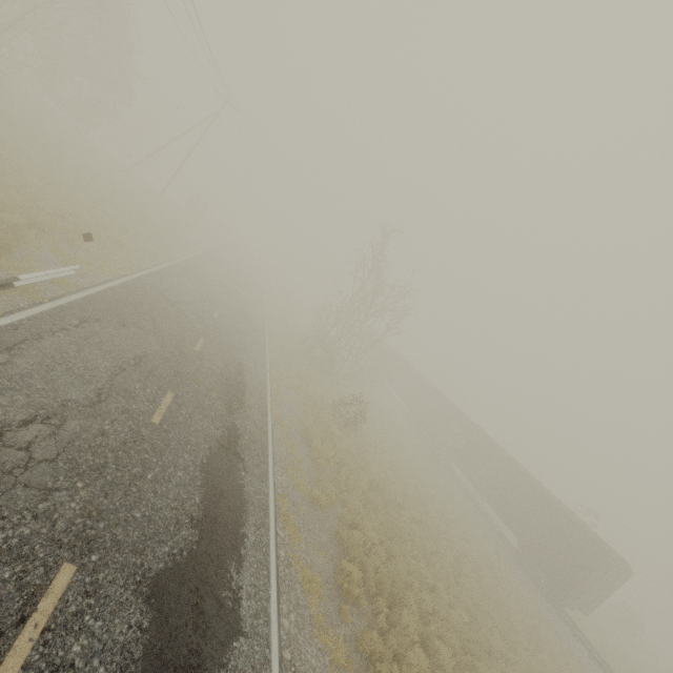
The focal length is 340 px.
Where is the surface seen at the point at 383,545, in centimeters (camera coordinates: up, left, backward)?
(-739, -166, -1191)

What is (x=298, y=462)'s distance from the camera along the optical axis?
1200 cm

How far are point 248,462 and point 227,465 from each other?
939 mm

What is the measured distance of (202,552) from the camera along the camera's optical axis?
609cm

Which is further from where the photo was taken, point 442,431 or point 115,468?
point 442,431

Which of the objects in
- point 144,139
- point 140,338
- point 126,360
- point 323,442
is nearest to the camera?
point 126,360

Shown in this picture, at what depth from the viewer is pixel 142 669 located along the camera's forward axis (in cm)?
417

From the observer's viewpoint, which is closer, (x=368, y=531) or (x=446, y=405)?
(x=368, y=531)

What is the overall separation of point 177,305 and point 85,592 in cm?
1206

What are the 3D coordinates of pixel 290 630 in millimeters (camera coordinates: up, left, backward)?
(-5633, 877, -6449)

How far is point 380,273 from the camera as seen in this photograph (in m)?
22.6

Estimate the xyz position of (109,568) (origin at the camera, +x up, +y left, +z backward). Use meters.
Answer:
(-3.29, 3.21, -4.77)

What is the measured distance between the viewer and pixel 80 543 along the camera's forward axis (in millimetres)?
4742

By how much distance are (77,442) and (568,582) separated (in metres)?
26.0

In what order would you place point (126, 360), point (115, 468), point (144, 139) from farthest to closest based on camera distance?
point (144, 139), point (126, 360), point (115, 468)

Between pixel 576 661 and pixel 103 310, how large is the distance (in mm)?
24837

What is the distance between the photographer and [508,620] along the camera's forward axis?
556 inches

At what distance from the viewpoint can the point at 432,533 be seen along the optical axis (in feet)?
52.6

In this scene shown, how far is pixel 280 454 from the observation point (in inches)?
455

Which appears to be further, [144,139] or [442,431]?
[144,139]

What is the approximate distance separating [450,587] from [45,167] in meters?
26.7

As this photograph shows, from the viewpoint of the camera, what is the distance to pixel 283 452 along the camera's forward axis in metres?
11.9

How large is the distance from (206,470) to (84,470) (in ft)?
8.73
